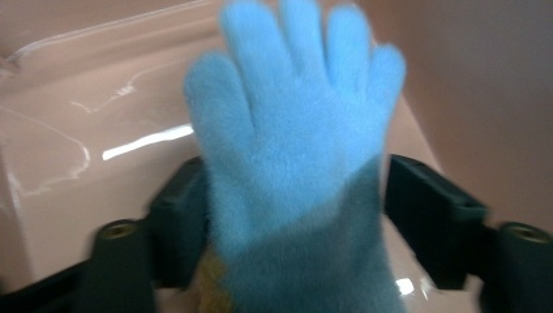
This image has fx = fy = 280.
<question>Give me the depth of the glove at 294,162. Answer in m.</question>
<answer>0.089</answer>
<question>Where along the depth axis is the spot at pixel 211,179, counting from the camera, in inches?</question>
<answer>3.6</answer>
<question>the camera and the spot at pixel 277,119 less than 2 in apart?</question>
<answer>No</answer>
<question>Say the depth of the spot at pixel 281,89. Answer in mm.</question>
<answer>96</answer>
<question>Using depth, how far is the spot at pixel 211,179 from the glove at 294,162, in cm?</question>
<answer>2.7</answer>
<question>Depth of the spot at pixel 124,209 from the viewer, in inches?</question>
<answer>5.8</answer>
